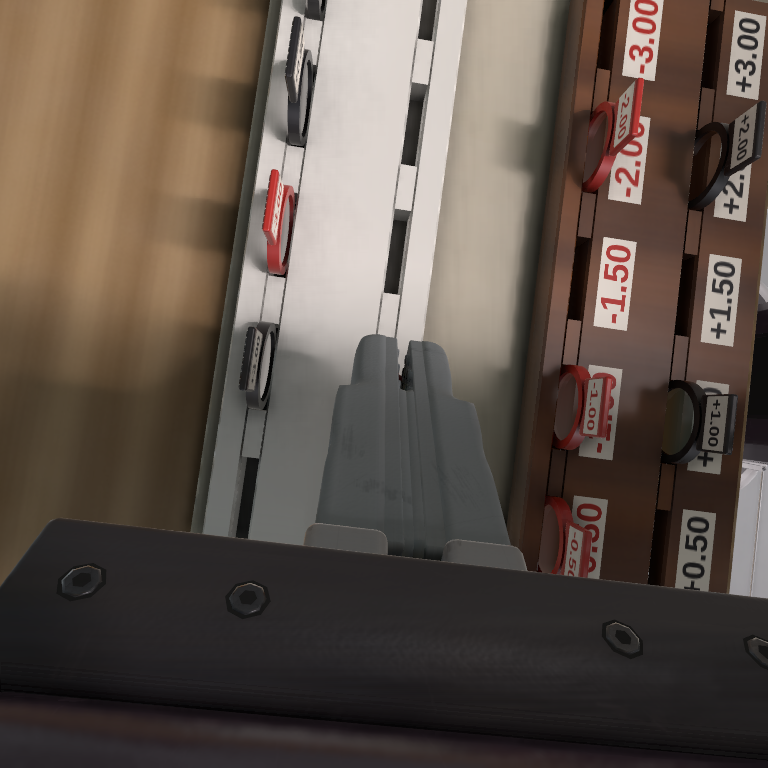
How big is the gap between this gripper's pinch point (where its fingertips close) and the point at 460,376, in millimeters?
112

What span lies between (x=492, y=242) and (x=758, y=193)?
4.99 inches

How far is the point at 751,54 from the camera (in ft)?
0.837

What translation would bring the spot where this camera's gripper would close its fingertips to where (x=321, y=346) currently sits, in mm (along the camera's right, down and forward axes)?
(-31, -16, 83)

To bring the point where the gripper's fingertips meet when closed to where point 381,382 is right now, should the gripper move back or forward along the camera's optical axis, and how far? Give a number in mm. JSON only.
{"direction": "back", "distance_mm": 31}

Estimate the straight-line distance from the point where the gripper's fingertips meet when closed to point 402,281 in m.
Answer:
0.099

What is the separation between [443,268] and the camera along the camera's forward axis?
26.2 cm

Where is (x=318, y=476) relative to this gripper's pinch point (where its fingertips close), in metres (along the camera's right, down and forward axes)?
(-0.032, 0.042, 0.081)

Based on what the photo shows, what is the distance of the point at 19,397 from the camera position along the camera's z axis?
25.2cm

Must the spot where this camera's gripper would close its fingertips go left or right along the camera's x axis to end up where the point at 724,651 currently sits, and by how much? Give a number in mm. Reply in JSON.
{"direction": "right", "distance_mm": 37}

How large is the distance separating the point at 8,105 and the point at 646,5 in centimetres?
31.1

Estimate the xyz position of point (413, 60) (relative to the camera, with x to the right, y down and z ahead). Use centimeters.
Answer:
(1.4, -15.0, 24.6)

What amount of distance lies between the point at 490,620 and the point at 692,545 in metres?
0.228

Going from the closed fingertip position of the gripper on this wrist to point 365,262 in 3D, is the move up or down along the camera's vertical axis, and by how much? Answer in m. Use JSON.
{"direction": "up", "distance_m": 0.054}

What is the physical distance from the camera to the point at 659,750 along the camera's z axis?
0.054 m

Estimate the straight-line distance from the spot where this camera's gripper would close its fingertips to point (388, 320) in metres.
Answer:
0.090

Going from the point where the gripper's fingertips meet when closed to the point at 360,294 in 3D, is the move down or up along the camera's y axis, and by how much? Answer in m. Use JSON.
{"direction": "up", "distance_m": 0.039}

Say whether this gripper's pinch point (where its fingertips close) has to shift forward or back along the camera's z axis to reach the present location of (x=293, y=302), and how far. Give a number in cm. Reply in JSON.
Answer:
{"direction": "forward", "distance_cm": 8.3}

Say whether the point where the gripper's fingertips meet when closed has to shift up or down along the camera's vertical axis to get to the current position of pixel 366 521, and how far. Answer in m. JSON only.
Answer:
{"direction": "down", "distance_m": 0.023}

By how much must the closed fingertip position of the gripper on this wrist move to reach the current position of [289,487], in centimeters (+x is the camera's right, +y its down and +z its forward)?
(-4.5, 4.6, 8.0)
